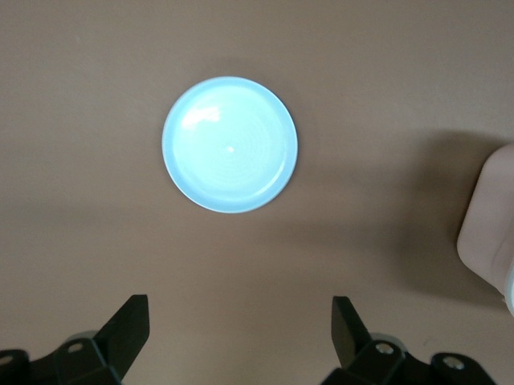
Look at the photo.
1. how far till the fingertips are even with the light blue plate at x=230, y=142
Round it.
About 29 cm
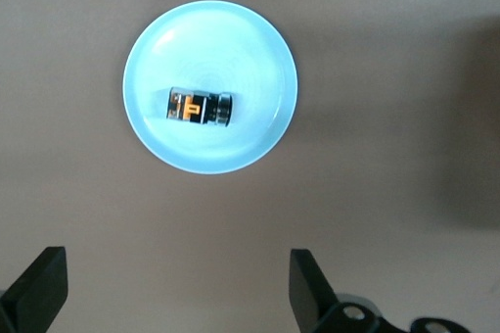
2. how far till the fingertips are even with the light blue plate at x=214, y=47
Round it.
About 25 cm
